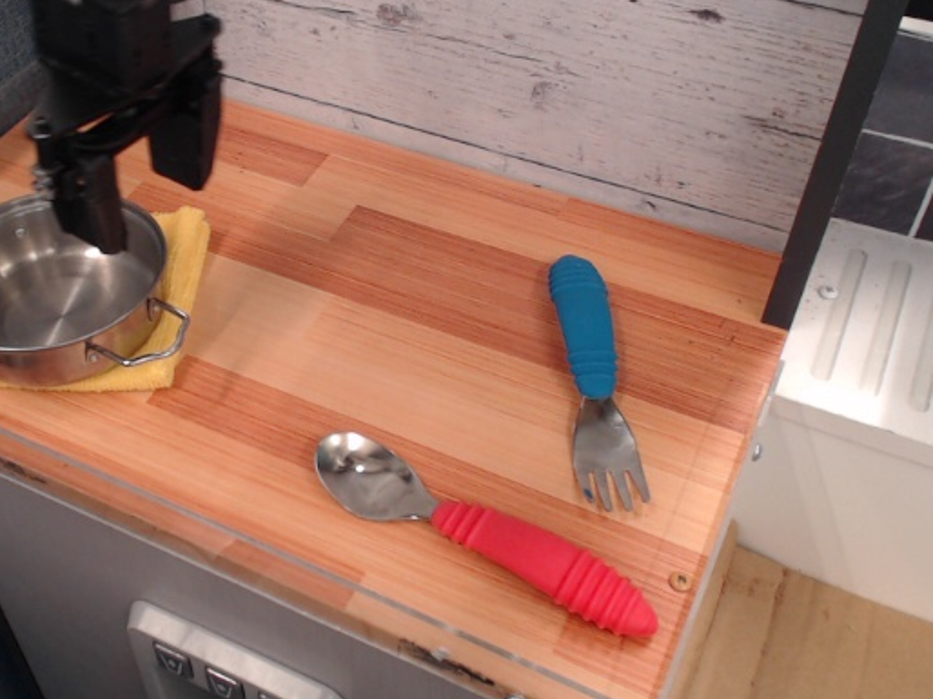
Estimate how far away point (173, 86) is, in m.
0.439
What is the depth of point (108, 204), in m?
0.413
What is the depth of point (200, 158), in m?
0.461
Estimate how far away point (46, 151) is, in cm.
38.9
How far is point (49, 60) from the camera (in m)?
0.411
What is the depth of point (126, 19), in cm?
38.0
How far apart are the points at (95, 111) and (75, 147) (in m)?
0.015
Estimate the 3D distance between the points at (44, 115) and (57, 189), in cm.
2.7
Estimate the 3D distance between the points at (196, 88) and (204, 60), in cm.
1.3
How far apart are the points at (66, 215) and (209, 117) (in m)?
0.070
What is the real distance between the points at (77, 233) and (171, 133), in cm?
6.0
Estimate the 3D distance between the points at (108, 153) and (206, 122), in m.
0.057
